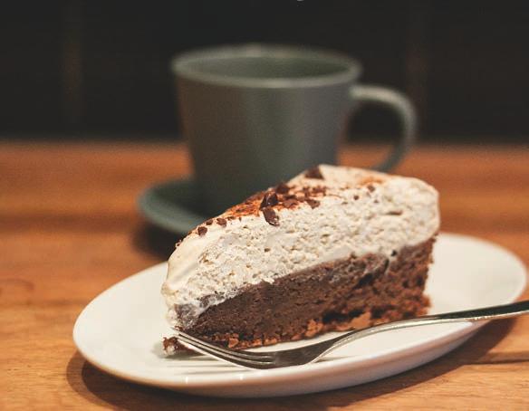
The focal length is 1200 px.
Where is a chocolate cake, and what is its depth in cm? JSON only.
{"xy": [306, 260], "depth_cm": 46.2}
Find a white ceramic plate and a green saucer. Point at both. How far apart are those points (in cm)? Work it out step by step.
White ceramic plate: at (363, 360), depth ≈ 40.6 cm
Green saucer: at (173, 205), depth ≈ 58.3 cm
Gap in the image plane ≈ 9.4 cm
Depth gap = 58.3 − 40.6 = 17.7 cm
Distance = √(gap in the image plane² + depth gap²) = √(9.4² + 17.7²) = 20.0 cm
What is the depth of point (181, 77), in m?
0.559
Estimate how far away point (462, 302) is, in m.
0.490
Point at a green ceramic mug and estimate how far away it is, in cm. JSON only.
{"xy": [270, 115], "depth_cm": 54.5}
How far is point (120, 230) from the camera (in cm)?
59.2
